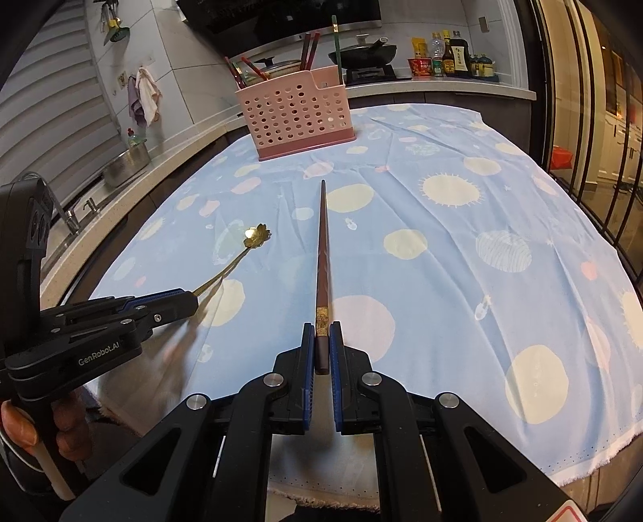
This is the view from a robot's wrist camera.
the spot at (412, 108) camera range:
49.9 cm.
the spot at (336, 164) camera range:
31.8 cm.
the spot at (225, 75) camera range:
102.8 cm.
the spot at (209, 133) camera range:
75.5 cm.
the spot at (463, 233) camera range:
17.5 cm.
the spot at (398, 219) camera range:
20.4 cm.
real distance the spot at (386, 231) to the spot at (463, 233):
6.4 cm.
